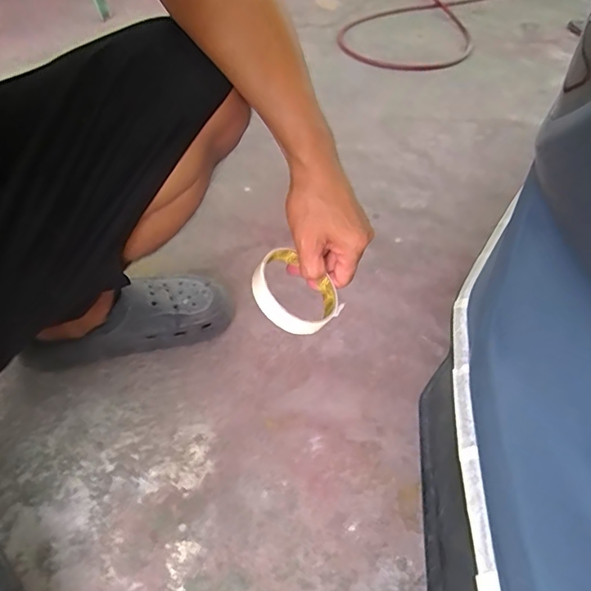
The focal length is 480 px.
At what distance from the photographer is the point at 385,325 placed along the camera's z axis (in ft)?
2.35

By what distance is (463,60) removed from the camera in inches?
52.51

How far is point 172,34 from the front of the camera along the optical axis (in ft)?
1.27

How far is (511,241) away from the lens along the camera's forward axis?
1.347ft

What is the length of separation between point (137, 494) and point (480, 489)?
0.38 m

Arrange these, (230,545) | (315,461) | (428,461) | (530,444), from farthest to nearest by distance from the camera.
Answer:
(315,461)
(230,545)
(428,461)
(530,444)

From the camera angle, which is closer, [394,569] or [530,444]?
[530,444]

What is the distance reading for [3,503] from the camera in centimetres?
53.5

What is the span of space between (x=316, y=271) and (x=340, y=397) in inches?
9.84

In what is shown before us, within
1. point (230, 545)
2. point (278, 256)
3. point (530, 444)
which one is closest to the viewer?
point (530, 444)

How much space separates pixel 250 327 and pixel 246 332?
0.043 feet

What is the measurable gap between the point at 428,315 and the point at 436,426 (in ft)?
1.09

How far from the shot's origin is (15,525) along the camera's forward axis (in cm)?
51.8

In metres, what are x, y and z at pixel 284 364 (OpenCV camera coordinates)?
(-0.015, 0.096, 0.667)

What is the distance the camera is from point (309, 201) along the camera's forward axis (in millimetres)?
424

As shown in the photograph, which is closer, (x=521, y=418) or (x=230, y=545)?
(x=521, y=418)

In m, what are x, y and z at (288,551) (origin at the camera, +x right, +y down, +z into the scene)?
(-0.007, 0.272, 0.512)

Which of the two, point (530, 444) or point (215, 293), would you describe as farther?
point (215, 293)

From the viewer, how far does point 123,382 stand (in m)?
0.64

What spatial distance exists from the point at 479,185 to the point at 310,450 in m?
0.66

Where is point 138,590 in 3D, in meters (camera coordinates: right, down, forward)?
(-0.157, 0.296, 0.484)

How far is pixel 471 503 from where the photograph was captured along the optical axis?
36.3 centimetres

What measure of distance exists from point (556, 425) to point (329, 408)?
0.33 m
